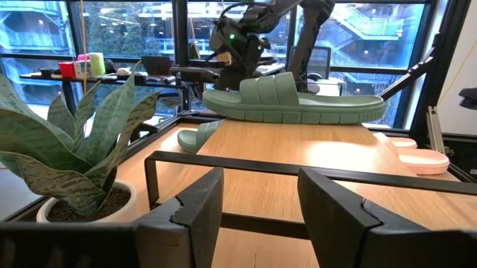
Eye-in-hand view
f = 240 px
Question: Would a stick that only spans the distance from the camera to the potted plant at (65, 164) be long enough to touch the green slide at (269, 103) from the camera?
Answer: No.

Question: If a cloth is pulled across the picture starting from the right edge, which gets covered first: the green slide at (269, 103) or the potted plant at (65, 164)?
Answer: The green slide.

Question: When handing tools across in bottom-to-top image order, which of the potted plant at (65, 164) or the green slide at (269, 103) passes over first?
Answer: The potted plant.

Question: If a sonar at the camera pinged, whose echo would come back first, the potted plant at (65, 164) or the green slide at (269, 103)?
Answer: The potted plant.

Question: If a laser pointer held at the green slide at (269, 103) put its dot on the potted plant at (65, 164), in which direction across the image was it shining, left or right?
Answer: Left.

